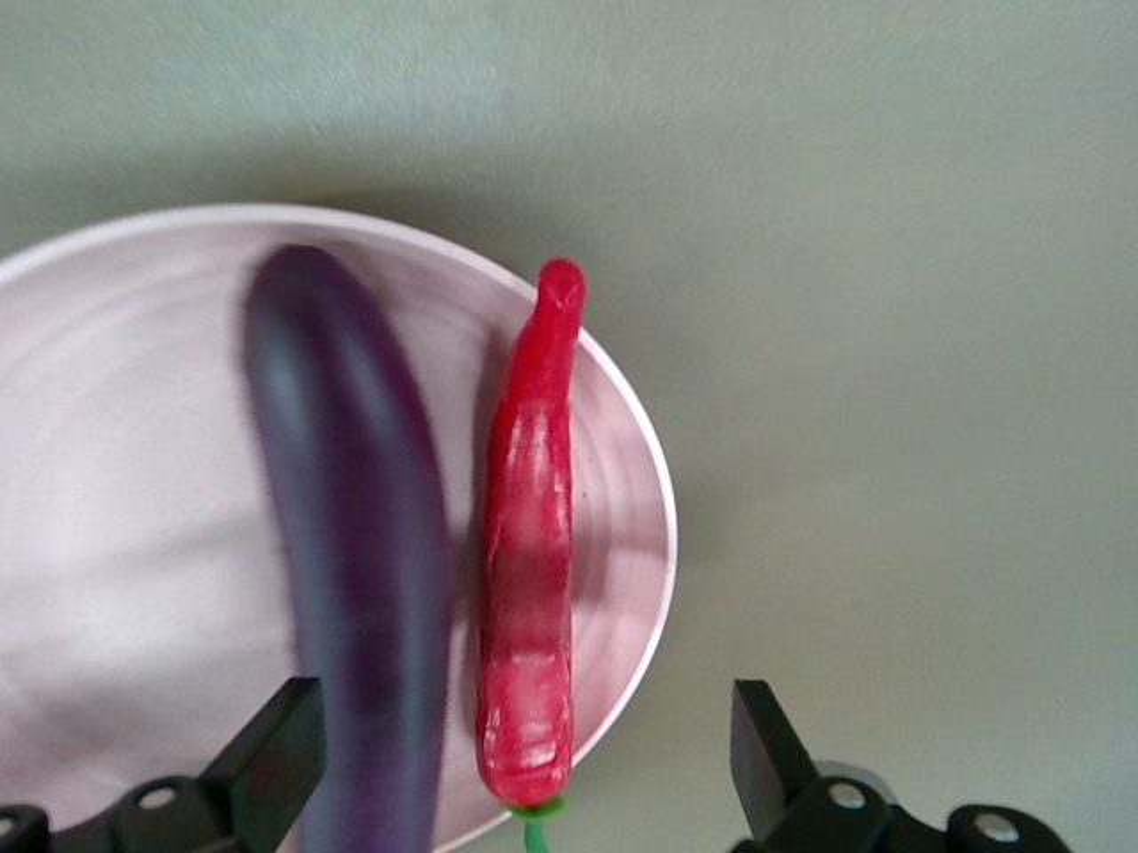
The range from the camera to the plate is 17.0 centimeters.
The breadth of the chili is about 2.3 centimeters.
The segment joining the chili at (530, 551) and the plate at (107, 534) has a length of 10.5 centimeters.
